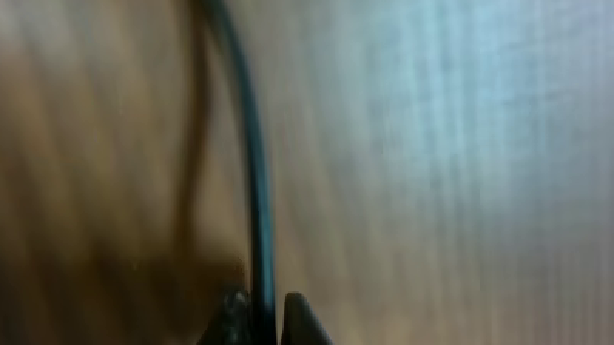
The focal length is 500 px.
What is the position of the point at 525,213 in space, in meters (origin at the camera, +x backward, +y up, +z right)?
(-0.126, -0.010, 0.053)

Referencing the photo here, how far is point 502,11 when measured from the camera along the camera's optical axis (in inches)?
4.12

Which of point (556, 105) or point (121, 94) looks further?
point (556, 105)

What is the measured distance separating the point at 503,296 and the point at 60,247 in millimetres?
105

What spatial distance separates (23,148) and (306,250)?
0.193ft

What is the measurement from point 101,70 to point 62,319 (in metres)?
0.05

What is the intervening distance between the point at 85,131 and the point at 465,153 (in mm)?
79

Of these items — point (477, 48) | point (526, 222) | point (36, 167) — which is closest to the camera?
point (36, 167)

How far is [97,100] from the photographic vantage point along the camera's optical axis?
0.279ft

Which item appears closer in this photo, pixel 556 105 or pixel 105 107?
pixel 105 107

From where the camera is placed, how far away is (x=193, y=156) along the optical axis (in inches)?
3.70

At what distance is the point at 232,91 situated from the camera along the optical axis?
9.2 cm

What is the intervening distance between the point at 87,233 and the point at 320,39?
0.06 meters

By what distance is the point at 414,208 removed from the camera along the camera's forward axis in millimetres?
115

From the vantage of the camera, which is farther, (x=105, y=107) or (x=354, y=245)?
(x=354, y=245)

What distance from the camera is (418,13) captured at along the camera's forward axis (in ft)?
0.32

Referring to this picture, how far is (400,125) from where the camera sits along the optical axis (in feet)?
0.35

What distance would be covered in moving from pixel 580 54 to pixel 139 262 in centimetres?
10.6

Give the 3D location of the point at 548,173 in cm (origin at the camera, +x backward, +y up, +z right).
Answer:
(-12.4, 0.0, 5.8)

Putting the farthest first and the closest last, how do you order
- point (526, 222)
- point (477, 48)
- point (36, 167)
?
point (526, 222), point (477, 48), point (36, 167)

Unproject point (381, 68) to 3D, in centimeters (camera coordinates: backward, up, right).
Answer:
(-10.0, 2.1, 1.5)

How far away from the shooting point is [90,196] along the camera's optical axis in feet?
0.30

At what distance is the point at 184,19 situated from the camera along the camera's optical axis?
0.09 m
